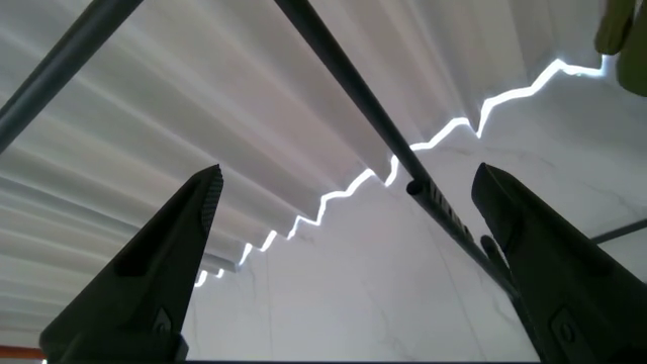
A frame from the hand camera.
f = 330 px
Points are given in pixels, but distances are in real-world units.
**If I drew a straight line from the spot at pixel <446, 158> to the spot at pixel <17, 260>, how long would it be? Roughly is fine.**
188 cm

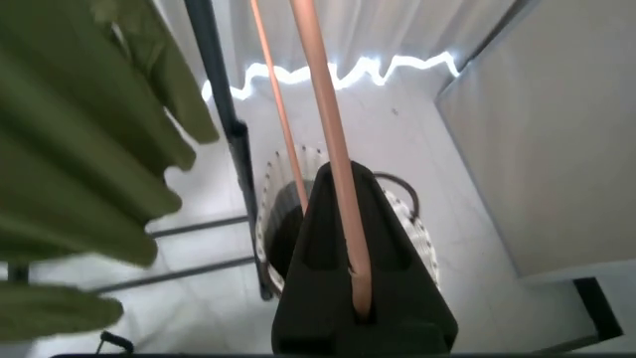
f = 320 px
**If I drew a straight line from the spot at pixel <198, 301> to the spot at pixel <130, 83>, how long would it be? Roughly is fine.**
79 cm

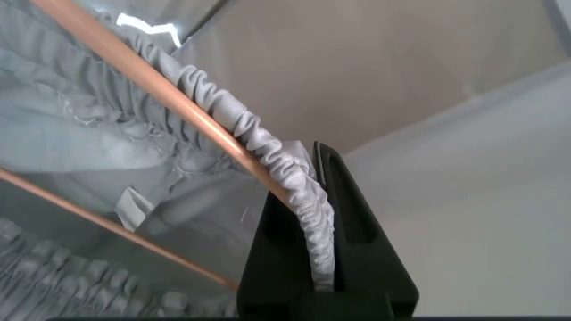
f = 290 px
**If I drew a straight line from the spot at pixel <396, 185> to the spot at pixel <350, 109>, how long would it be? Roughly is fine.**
33 cm

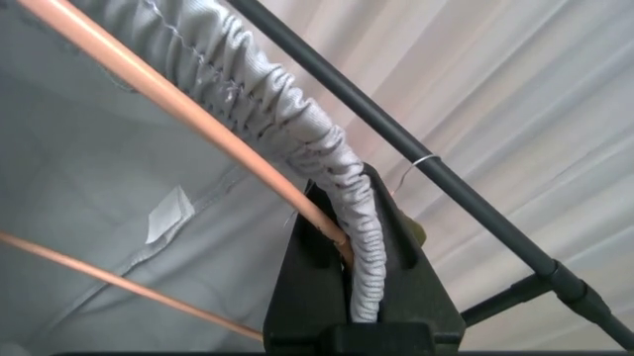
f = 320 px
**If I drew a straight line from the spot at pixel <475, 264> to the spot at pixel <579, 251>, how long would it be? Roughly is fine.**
30 cm

